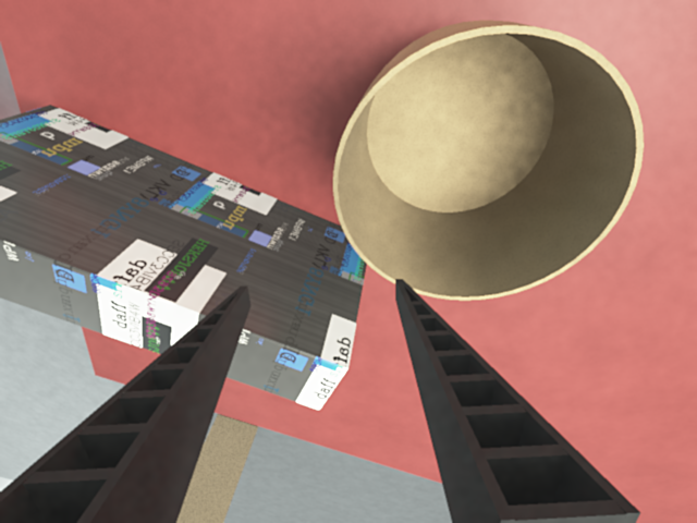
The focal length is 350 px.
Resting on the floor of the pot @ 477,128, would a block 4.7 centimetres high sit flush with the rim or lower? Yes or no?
yes
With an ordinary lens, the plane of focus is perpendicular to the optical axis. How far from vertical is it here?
52°
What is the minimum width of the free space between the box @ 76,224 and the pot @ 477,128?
3.8 centimetres
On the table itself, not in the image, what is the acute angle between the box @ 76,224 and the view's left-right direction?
21°
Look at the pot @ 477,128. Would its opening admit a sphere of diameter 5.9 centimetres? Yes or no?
yes
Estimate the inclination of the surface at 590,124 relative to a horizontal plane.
88°
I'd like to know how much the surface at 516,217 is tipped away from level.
86°
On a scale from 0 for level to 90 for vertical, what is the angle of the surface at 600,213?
90°
